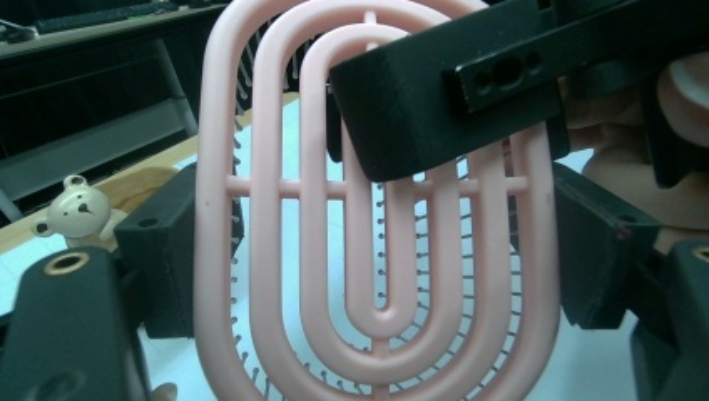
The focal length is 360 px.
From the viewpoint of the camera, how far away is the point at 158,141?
5.711 feet

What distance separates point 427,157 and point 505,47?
0.084ft

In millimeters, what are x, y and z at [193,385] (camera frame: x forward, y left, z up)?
(204, 92, -104)

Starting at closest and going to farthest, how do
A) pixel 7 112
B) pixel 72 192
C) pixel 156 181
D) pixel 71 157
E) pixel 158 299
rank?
pixel 158 299 < pixel 72 192 < pixel 156 181 < pixel 7 112 < pixel 71 157

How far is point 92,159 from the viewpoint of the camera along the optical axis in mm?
1525

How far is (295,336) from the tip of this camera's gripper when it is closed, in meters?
0.154

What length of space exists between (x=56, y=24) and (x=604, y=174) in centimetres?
162.3

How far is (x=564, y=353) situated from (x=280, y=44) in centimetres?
21.1

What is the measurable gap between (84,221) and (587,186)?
22.1 cm

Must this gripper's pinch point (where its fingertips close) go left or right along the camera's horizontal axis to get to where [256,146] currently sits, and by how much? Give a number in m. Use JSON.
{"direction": "left", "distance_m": 0.025}

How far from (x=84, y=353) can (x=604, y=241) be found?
3.39 inches

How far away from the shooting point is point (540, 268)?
78 millimetres

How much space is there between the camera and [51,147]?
140.8cm

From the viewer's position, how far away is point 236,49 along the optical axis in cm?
7.8

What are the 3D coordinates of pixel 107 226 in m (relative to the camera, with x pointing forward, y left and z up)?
(0.200, 0.137, -0.014)

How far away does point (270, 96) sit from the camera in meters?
0.075

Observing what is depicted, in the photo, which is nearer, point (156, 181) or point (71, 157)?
point (156, 181)

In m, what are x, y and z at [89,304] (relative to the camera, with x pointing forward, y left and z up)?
(0.055, 0.041, -0.016)

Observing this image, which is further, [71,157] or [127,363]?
[71,157]

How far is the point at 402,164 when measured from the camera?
0.236 ft

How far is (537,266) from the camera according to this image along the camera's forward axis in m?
0.078

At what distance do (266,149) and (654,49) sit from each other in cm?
7.7

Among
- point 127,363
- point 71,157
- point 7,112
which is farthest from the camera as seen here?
point 71,157

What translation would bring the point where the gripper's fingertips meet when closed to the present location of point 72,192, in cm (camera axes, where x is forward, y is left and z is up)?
(8.1, 15.3, 0.0)

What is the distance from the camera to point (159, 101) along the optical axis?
5.503ft

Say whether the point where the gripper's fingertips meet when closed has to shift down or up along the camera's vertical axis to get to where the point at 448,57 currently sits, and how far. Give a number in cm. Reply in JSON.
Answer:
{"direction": "up", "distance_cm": 2.3}
